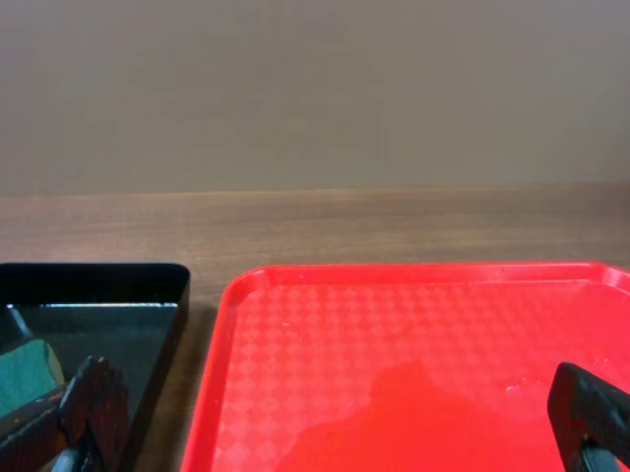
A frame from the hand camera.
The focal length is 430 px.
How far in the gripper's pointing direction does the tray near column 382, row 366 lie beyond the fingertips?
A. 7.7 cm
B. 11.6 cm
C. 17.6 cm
C
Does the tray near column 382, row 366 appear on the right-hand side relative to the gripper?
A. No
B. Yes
B
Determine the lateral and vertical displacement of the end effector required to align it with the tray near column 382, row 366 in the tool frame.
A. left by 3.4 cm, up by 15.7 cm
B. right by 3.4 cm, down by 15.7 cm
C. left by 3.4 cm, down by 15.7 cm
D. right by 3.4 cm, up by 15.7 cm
B
